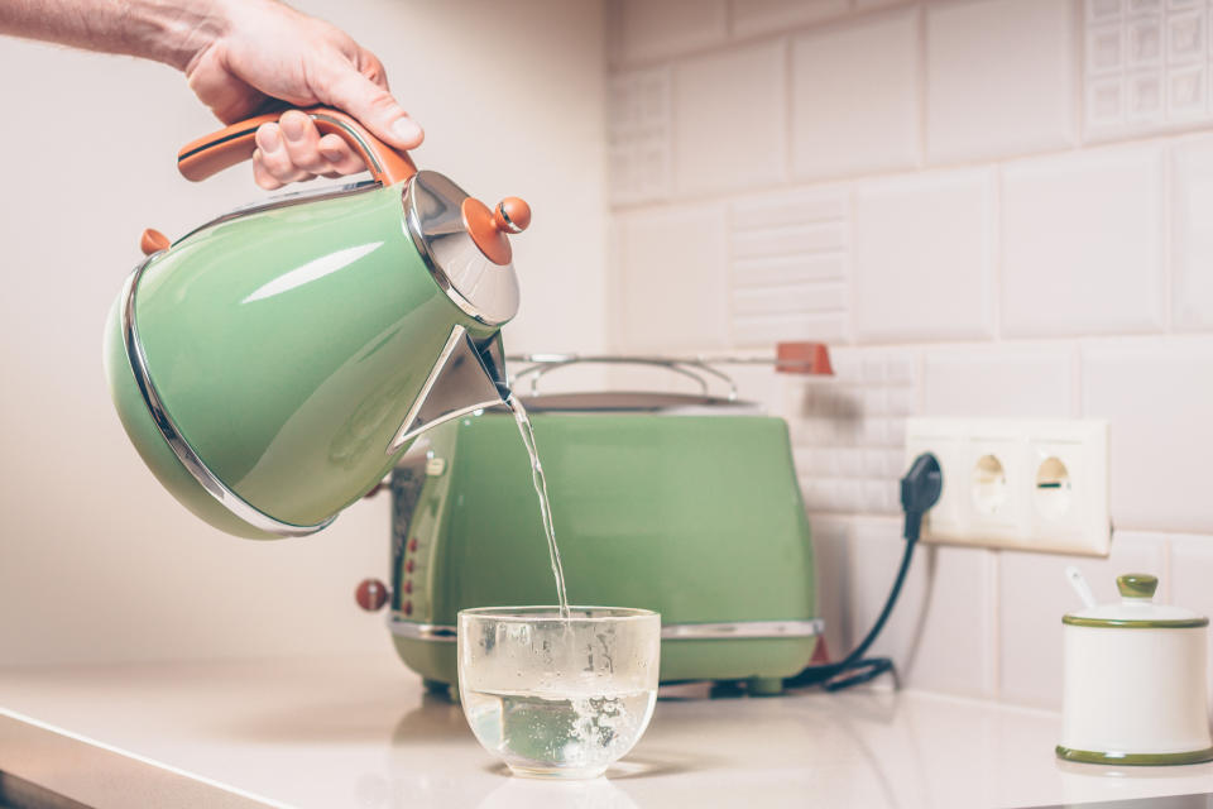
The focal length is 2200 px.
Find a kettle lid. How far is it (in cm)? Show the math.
Position in the image: (466, 244)
Endpoints: (420, 171), (511, 317)
Size in the image = √((511 - 420)² + (317 - 171)²) = 172 px
Physical size ≈ 9.5 cm
Depth = focal length · physical size / size in the image = 2200 · 9.5 / 172 = 121.5 cm
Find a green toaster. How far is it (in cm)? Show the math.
Position in the image: (614, 530)
Endpoints: (394, 515), (811, 549)
Size in the image = √((811 - 394)² + (549 - 515)²) = 418 px
Physical size ≈ 28.1 cm
Depth = focal length · physical size / size in the image = 2200 · 28.1 / 418 = 147.9 cm
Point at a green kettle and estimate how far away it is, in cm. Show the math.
Position in the image: (308, 335)
Endpoints: (142, 456), (517, 199)
Size in the image = √((517 - 142)² + (456 - 199)²) = 455 px
Physical size ≈ 25.2 cm
Depth = focal length · physical size / size in the image = 2200 · 25.2 / 455 = 121.8 cm
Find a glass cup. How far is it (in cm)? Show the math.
Position in the image: (559, 685)
Endpoints: (460, 683), (655, 685)
Size in the image = √((655 - 460)² + (685 - 683)²) = 195 px
Physical size ≈ 10.8 cm
Depth = focal length · physical size / size in the image = 2200 · 10.8 / 195 = 121.8 cm
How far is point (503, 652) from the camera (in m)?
1.231
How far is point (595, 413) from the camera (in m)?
1.491
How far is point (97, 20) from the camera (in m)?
1.414
